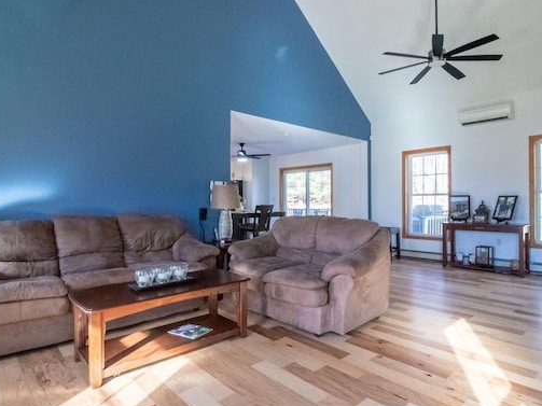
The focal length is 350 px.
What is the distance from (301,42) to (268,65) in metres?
0.91

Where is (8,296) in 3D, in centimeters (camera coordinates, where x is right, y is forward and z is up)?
(-185, 261, -67)

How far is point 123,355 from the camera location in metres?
2.35

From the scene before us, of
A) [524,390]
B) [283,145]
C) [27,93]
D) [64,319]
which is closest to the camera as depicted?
[524,390]

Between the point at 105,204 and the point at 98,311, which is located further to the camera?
the point at 105,204

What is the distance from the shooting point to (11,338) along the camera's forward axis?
104 inches

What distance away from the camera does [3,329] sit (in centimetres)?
262

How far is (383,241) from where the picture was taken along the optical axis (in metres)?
3.22

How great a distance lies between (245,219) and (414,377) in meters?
4.78

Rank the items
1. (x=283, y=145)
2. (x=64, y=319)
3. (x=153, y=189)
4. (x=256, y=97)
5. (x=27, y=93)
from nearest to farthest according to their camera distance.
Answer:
(x=64, y=319), (x=27, y=93), (x=153, y=189), (x=256, y=97), (x=283, y=145)

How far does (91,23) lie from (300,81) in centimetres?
309

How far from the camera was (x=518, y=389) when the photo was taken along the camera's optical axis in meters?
1.92

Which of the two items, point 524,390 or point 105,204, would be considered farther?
point 105,204

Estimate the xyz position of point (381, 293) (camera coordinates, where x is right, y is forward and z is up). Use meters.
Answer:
(1.06, 3.20, -0.87)

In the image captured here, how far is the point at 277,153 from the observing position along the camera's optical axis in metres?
8.88

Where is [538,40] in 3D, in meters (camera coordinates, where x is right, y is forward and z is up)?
(3.59, 4.39, 2.19)

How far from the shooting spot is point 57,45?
3.71 metres

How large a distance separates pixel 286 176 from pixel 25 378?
24.8 ft

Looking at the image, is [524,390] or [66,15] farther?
[66,15]

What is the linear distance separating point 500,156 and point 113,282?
5850 mm

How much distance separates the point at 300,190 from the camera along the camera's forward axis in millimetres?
9022

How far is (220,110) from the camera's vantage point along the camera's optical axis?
4.89 metres

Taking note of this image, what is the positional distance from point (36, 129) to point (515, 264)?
656cm
